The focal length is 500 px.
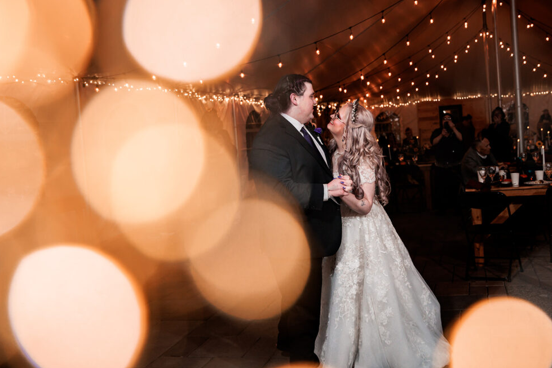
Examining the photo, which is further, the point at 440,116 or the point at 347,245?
the point at 440,116

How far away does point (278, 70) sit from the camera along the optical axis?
8.83m

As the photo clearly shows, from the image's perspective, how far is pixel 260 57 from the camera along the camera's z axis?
25.6 feet

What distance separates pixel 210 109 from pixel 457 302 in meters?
6.06

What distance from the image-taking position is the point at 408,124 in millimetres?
15473

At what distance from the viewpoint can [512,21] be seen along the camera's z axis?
284 inches

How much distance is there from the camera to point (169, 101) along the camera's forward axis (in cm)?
822

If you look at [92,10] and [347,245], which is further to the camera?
[92,10]

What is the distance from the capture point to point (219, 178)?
8.91 m

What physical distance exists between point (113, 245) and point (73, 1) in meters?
3.10

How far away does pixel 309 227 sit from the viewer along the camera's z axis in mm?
2509

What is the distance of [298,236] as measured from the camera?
253cm

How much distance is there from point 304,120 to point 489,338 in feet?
5.68

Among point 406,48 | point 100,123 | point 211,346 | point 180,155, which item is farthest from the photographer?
point 406,48

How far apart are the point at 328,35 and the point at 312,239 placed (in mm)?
6305

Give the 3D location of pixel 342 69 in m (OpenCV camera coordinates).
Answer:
(1.43, -2.46, 10.86)

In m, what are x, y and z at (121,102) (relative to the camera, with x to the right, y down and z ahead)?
(-2.26, -1.20, 7.35)

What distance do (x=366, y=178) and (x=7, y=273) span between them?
3.30 meters

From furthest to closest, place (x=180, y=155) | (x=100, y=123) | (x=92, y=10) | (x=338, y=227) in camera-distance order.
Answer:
(x=180, y=155), (x=100, y=123), (x=92, y=10), (x=338, y=227)

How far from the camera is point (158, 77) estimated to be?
24.0 ft

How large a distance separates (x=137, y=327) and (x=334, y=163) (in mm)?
1976

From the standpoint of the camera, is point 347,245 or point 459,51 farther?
point 459,51

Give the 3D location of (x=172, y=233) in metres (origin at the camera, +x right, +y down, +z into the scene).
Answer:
(-1.49, 0.71, 7.21)
